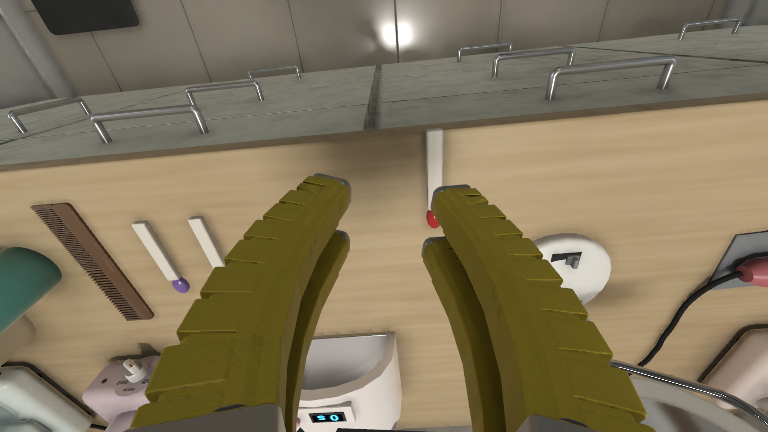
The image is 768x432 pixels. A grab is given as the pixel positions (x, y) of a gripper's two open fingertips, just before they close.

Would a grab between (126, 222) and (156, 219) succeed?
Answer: No

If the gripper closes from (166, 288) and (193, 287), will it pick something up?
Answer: No

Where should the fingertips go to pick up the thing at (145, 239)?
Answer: [[150, 259], [180, 257]]

